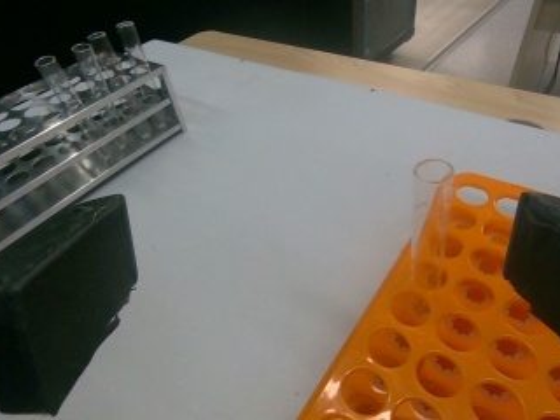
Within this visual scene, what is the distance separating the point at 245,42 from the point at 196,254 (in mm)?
448

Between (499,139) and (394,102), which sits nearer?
(499,139)

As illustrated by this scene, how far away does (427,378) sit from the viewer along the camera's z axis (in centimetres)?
15.6

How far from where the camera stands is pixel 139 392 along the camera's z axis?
218 millimetres

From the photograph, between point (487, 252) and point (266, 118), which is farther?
point (266, 118)

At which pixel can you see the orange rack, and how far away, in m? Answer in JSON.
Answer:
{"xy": [464, 342], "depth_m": 0.164}

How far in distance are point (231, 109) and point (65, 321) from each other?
389mm

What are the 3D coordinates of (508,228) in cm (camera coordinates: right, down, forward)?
(12.5, 1.0, 20.3)

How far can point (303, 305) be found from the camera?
0.795 ft

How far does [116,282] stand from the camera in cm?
7.8

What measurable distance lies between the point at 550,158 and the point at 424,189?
0.750 ft

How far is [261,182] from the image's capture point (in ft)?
1.093

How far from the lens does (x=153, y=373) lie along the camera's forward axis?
22.5 centimetres

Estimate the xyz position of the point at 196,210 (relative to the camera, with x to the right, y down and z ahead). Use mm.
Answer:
(-69, 1, 319)

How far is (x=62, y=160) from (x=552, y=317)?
35.0 centimetres

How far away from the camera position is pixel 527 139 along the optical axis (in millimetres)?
323

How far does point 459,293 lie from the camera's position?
18.1cm

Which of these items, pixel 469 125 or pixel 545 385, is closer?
pixel 545 385
